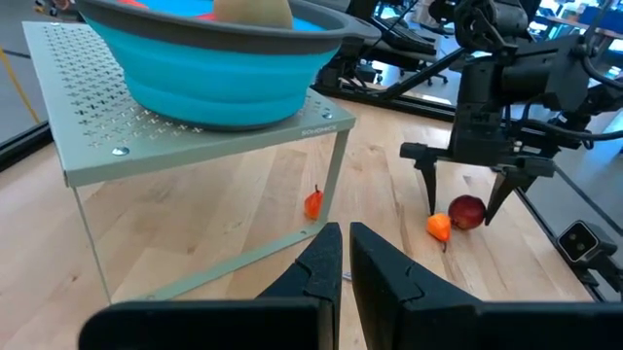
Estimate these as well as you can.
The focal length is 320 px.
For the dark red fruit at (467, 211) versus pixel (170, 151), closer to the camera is pixel (170, 151).
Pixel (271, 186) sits 439 mm from the camera.
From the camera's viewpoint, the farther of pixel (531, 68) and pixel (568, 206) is pixel (568, 206).
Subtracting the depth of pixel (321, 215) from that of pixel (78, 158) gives -199 mm.
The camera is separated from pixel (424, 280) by 65 mm.
